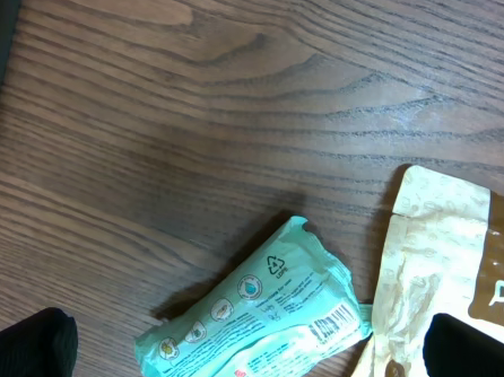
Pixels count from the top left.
Query: gripper axis vs the teal packet: inside 37 mm? Write 1 for yes and 0 for no.
Result: 0
Query: How far to the left or right of where the gripper is pointing is the tan paper pouch? [millimetres] A rough figure will do. Use a full sentence.
Result: The lateral move that lines the hand up with the tan paper pouch is 116 mm right.
Query: How far should the end effector advance along its axis to be level with the tan paper pouch? [millimetres] A rough figure will do. Use a full sentence.
Result: The gripper's remaining advance to be level with the tan paper pouch is 70 mm.
Query: Still short of the teal packet after the jaws advance 45 mm straight ahead? Write 1 for yes and 0 for no.
Result: 1
